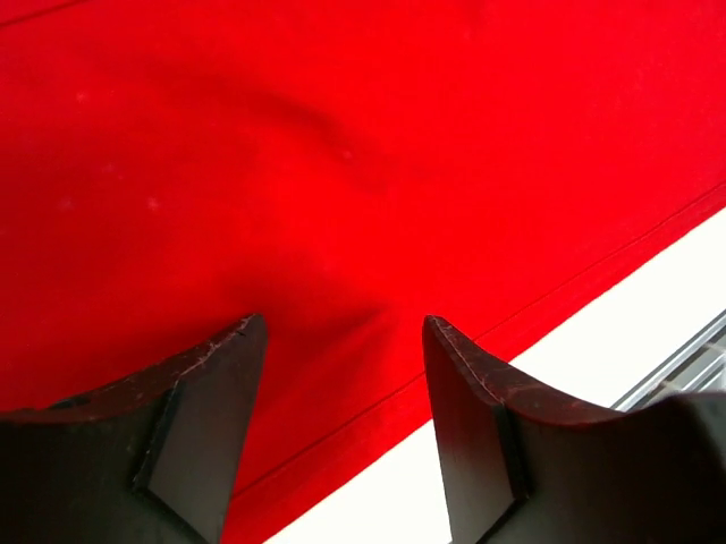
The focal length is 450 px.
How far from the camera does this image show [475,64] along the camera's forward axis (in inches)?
6.30

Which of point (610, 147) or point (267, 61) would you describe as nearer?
point (267, 61)

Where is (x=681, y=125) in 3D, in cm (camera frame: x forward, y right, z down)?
(22.1, 16.4, -7.6)

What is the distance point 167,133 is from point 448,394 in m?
0.103

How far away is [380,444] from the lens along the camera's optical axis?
197mm

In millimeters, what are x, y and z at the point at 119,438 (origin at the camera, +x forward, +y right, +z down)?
(65, -35, 24)

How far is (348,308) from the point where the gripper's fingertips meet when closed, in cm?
2.0

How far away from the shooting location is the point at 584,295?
229 millimetres

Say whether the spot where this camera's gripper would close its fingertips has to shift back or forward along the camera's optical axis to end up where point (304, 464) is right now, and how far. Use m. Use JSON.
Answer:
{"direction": "forward", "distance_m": 0.032}

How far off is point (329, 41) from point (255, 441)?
14.1 cm

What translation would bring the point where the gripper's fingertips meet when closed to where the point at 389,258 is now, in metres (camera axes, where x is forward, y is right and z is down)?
(0.020, 0.019, -0.023)

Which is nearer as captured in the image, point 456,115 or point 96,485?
point 96,485

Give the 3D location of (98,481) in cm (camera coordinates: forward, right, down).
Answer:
(6.1, -3.5, 2.8)

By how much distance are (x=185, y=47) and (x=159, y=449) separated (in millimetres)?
102

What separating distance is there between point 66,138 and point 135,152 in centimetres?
1.6

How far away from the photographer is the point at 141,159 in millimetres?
123

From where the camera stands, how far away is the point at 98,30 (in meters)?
0.110

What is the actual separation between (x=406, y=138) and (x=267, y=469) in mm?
136

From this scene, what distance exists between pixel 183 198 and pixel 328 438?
0.110 meters

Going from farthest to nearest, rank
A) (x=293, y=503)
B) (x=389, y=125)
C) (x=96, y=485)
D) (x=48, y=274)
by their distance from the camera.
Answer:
(x=293, y=503) > (x=389, y=125) > (x=48, y=274) > (x=96, y=485)

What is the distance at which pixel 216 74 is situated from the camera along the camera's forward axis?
12.5cm

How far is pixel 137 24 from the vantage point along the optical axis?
113mm

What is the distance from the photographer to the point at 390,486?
0.208 metres

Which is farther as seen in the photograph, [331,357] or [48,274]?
[331,357]

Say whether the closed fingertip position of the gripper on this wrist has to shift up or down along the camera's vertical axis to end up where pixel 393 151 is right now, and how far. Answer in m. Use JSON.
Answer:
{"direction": "up", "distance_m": 0.061}

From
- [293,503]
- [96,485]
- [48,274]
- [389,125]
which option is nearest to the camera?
[96,485]

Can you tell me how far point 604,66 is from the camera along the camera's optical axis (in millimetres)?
187
